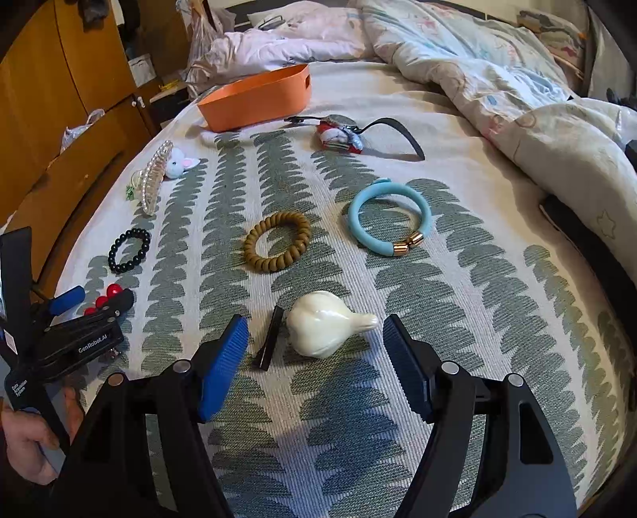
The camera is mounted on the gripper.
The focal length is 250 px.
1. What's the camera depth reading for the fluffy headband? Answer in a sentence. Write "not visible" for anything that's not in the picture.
not visible
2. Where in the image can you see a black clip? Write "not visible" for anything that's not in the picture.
(270,338)
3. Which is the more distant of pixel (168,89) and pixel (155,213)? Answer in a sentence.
I think pixel (168,89).
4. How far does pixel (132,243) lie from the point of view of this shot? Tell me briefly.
About 23.5 cm from the camera.
